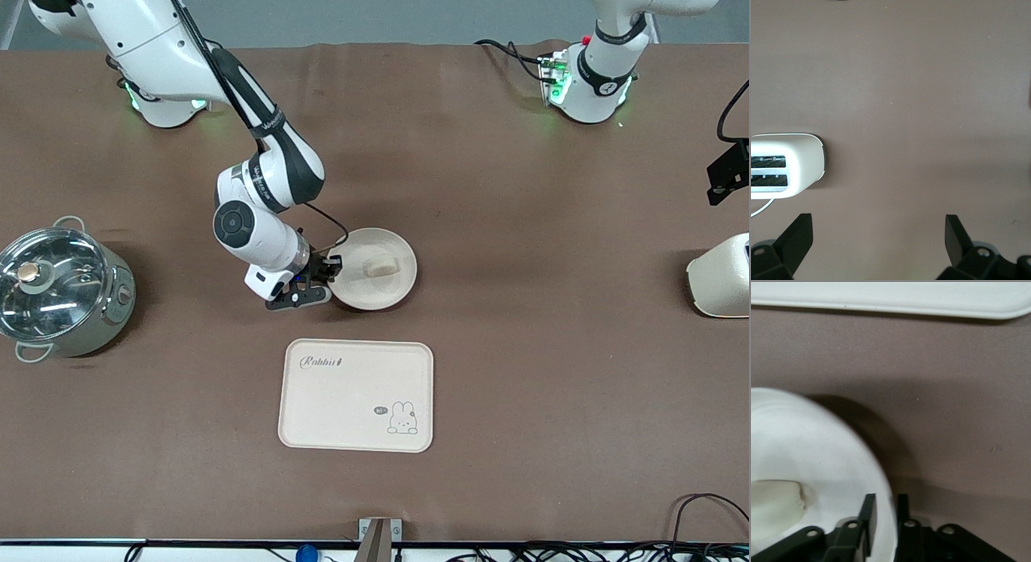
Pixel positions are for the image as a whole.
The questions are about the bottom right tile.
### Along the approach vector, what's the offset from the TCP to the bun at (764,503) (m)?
0.014 m

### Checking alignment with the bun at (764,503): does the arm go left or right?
left

